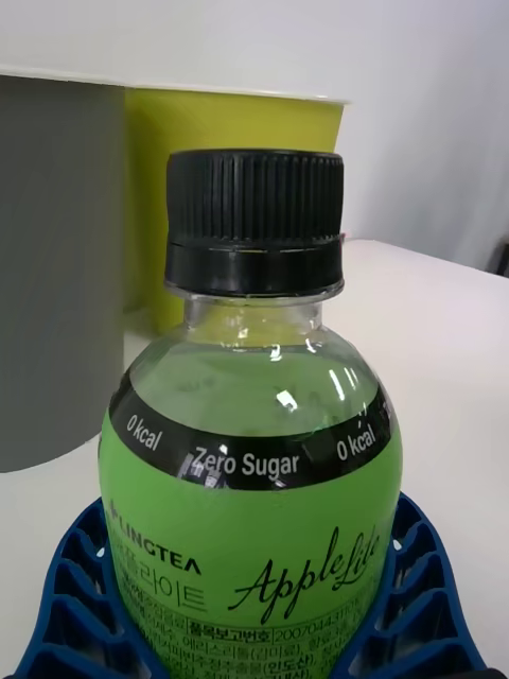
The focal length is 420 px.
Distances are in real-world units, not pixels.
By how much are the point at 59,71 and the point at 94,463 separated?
12.97 inches

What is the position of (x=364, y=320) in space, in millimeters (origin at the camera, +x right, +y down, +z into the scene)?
(134, -25, 503)

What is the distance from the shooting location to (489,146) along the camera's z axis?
972 millimetres

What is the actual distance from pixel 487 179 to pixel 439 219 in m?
0.210

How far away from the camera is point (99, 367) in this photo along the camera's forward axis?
29.1cm

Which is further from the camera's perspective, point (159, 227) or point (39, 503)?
point (159, 227)

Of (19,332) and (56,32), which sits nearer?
(19,332)

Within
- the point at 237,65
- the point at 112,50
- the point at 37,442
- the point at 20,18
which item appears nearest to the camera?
the point at 37,442

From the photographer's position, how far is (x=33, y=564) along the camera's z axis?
0.720ft

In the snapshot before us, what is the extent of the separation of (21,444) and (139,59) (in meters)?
0.365

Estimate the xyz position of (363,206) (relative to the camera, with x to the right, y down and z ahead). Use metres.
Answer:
(0.201, -0.246, 0.757)

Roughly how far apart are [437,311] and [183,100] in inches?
16.14

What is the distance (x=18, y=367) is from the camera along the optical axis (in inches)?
9.53

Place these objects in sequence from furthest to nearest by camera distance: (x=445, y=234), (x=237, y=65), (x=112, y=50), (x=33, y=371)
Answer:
(x=445, y=234), (x=237, y=65), (x=112, y=50), (x=33, y=371)

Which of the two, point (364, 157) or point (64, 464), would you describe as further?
point (364, 157)

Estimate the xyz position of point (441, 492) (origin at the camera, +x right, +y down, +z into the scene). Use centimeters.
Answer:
(12.8, 10.2, 28.1)

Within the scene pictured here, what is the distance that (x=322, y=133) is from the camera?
32.8 cm

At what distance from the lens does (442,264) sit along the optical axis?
0.716 metres

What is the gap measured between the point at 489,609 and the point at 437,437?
13.8 cm

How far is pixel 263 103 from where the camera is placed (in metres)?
0.285

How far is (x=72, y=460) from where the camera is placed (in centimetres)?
28.6

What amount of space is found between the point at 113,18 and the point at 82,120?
248mm

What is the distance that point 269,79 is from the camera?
1.690 ft
